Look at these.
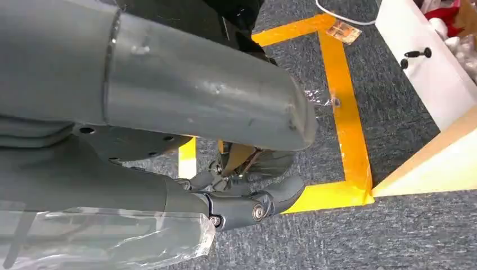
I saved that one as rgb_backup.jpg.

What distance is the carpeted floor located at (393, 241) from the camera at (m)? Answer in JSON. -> {"answer_m": 0.551}
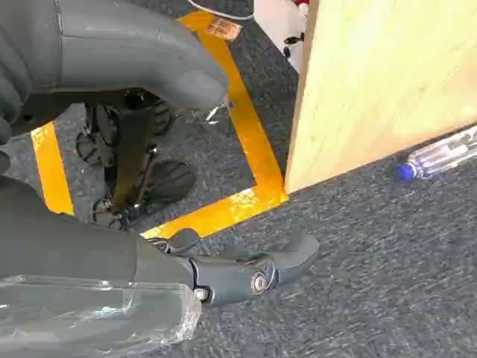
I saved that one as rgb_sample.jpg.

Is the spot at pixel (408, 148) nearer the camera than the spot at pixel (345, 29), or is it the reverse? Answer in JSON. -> {"answer": "spot at pixel (345, 29)"}
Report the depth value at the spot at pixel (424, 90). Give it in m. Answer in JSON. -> {"answer_m": 0.469}
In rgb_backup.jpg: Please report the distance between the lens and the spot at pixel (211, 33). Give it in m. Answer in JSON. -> {"answer_m": 0.242}
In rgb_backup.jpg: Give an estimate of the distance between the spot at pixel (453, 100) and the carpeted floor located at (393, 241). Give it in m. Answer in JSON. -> {"answer_m": 0.335}
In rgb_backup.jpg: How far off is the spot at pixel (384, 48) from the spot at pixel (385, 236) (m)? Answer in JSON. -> {"answer_m": 0.510}
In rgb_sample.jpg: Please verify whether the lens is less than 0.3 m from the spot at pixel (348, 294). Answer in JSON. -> {"answer": false}
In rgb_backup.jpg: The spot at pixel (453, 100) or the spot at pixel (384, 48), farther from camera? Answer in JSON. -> {"answer": "spot at pixel (384, 48)"}
